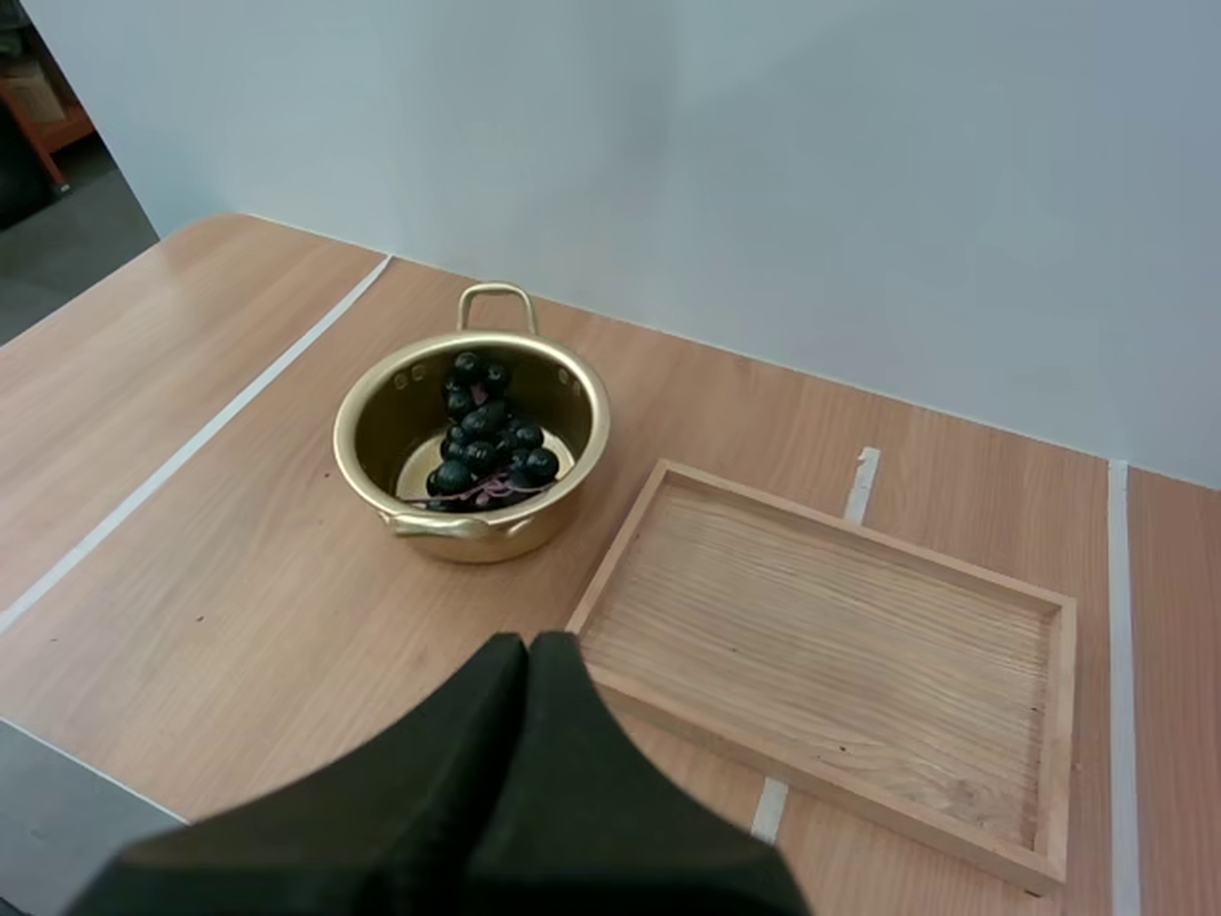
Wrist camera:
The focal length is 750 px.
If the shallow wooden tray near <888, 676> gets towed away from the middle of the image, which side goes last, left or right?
left
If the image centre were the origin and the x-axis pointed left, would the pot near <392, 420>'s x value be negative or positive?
positive
